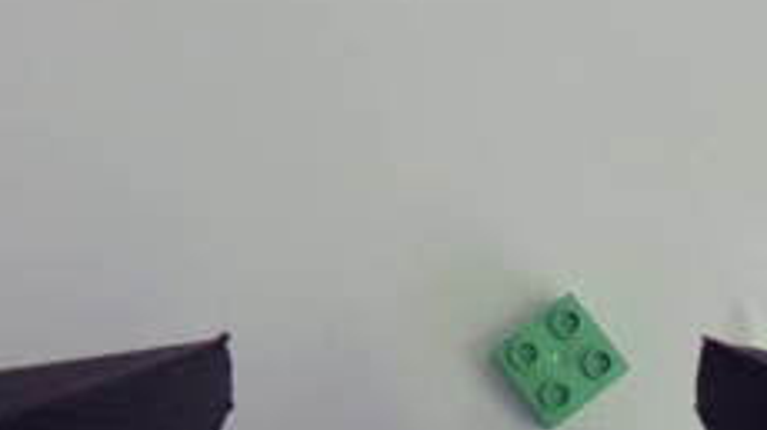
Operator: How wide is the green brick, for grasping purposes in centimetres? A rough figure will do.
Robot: 3 cm
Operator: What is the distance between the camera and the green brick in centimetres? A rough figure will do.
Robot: 23 cm
